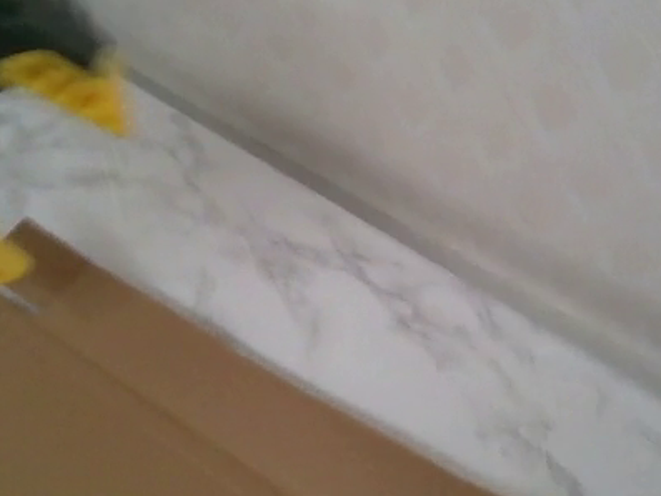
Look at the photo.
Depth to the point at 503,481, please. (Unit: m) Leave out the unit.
0.316

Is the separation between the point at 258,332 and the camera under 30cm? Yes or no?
no

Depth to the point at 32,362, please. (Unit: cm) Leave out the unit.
38.1

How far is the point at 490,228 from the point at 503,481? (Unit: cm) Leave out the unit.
17.2

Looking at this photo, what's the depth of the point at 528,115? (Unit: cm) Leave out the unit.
36.2

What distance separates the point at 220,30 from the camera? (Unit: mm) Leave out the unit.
542

